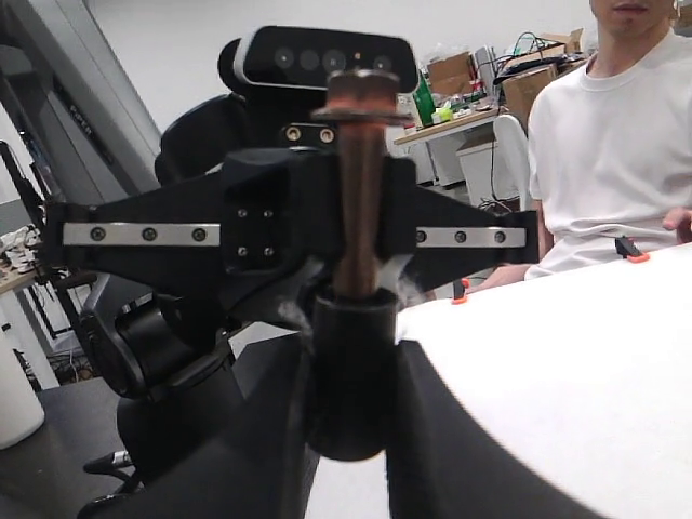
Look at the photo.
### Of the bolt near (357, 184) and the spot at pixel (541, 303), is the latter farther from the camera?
Yes

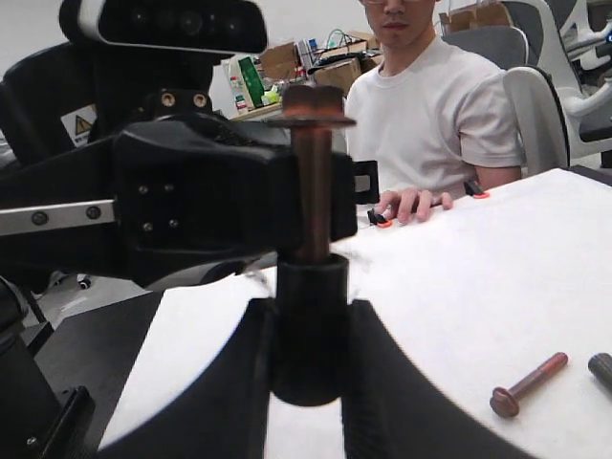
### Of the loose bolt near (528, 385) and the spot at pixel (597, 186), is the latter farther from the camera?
Yes

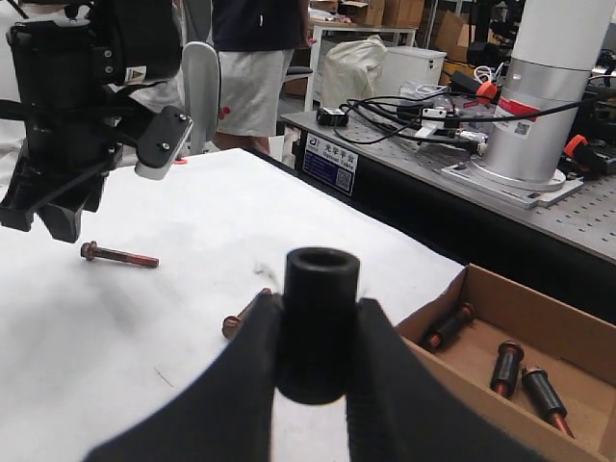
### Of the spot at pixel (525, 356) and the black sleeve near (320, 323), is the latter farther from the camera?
No

